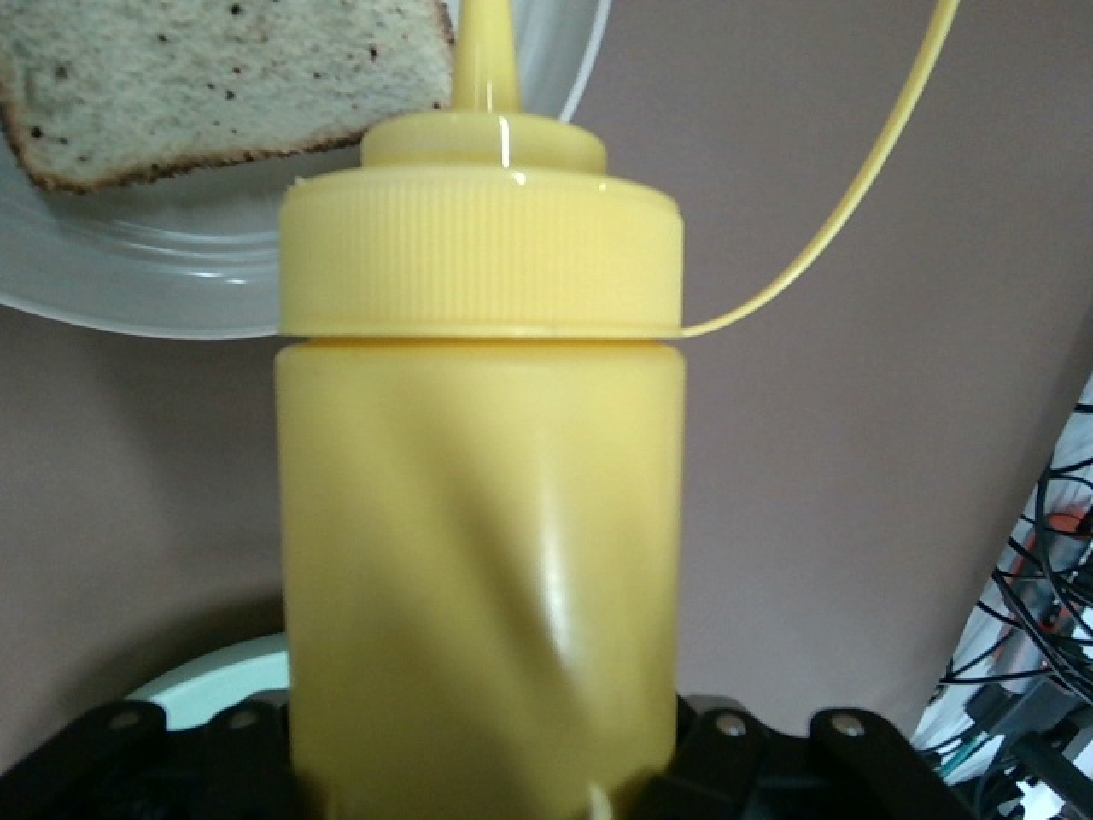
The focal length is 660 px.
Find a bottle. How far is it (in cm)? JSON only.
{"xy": [480, 393], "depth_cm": 7.8}
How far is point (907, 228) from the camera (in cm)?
29.1
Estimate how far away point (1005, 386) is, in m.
0.388
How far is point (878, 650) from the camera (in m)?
0.508
